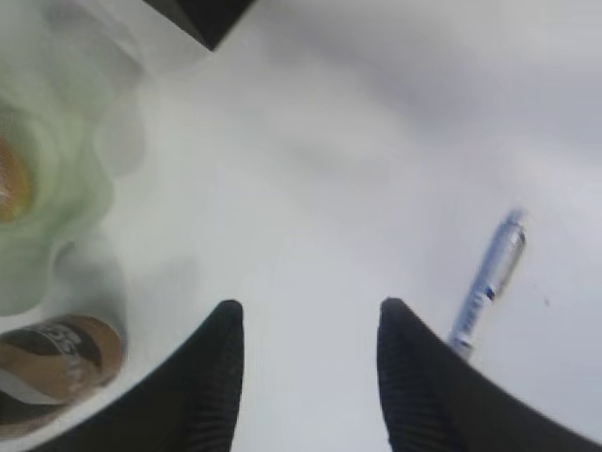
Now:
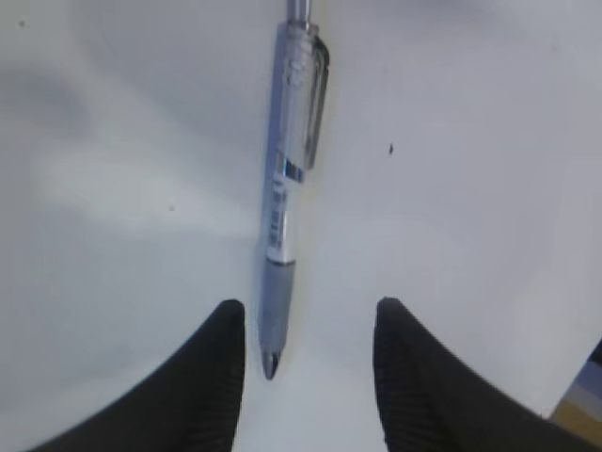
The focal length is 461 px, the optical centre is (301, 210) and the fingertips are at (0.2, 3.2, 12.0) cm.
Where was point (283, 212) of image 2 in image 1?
[477, 314]
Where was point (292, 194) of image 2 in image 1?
[485, 305]
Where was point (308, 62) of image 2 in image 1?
[515, 242]
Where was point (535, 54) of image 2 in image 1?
out of view
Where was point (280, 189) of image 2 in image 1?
[479, 301]
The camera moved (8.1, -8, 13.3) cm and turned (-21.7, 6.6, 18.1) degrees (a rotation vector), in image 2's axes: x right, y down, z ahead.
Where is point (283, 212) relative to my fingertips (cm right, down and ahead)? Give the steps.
Match in image 1: (477, 314)
Lens distortion: small
With the camera's turn undone = (477, 314) rotated by (21.7, -6.6, -18.1) degrees = (415, 89)
Shift in x = 415 - 283 = 132 px
Pixels from centre = 415 - 301 = 114 px
Depth = (focal length · move right - pixels from centre · move ahead) / shift = (461 · 8.1 - 114 · 13.3) / 132 = (3734.1 - 1516.2) / 132 = 2217.9 / 132 = 16.8 cm
Right of the camera = (x - centre x) · depth / focal length = (283 - 301) · 16.8 / 461 = -0.7 cm
Down from the camera = (y - centre y) · depth / focal length = (212 - 210) · 16.8 / 461 = 0.1 cm
Offset = (right, down, depth) - fingertips = (-0.7, 0.1, 16.8) - (0.2, 3.2, 12.0) = (-0.9, -3.1, 4.8) cm
Between the fingers? no
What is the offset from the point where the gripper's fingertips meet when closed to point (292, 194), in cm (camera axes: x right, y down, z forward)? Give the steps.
Match in image 1: (485, 305)
Lens distortion: small
With the camera's turn undone = (485, 305) rotated by (21.7, -6.6, -18.1) degrees = (421, 78)
Shift in x = 421 - 292 = 129 px
Pixels from centre = 421 - 301 = 120 px
Depth = (focal length · move right - pixels from centre · move ahead) / shift = (461 · 8.1 - 120 · 13.3) / 129 = (3734.1 - 1596) / 129 = 2138.1 / 129 = 16.6 cm
Right of the camera = (x - centre x) · depth / focal length = (292 - 301) · 16.6 / 461 = -0.3 cm
Down from the camera = (y - centre y) · depth / focal length = (194 - 210) · 16.6 / 461 = -0.6 cm
Offset = (right, down, depth) - fingertips = (-0.3, -0.6, 16.6) - (0.2, 3.2, 12.0) = (-0.5, -3.8, 4.6) cm
Between the fingers? no
